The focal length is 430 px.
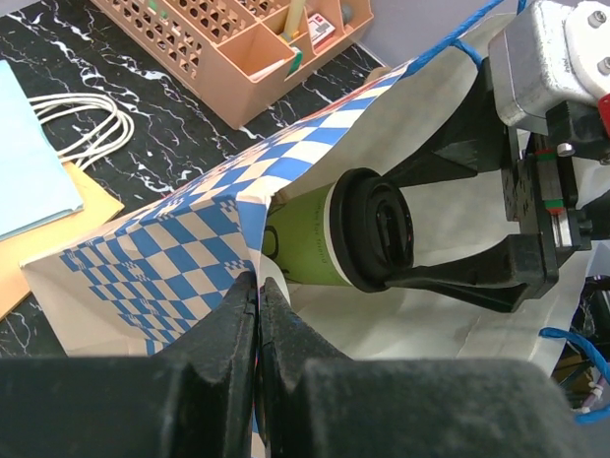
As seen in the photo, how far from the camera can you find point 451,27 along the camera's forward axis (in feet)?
2.198

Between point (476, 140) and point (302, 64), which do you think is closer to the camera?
point (476, 140)

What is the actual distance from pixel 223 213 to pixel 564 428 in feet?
0.364

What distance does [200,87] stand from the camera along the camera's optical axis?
534mm

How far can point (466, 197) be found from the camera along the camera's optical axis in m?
0.337

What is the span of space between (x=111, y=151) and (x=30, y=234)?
5.04 inches

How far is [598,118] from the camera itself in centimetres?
15.6

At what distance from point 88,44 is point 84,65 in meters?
0.036

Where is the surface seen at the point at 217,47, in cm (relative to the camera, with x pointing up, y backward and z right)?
(20.6, -47.7, -10.0)

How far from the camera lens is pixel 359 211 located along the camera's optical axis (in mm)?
284

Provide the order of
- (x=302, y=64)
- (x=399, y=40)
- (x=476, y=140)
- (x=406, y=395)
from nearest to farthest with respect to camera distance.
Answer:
(x=406, y=395), (x=476, y=140), (x=302, y=64), (x=399, y=40)

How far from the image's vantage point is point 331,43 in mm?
639

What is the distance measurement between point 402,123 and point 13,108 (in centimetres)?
40.3

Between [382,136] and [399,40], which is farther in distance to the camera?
[399,40]

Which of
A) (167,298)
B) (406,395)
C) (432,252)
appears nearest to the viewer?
(406,395)

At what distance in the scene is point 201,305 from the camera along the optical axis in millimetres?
176

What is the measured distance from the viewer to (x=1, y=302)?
35.7 centimetres

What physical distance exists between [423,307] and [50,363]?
1.073 feet

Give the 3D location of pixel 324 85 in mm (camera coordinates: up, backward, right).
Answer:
(216, -647, 27)

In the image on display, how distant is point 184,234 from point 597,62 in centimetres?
15.5

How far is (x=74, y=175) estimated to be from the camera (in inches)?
17.08

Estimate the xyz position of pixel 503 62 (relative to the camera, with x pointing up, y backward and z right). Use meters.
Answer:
(0.065, -0.174, 0.077)

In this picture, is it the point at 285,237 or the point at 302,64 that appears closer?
the point at 285,237
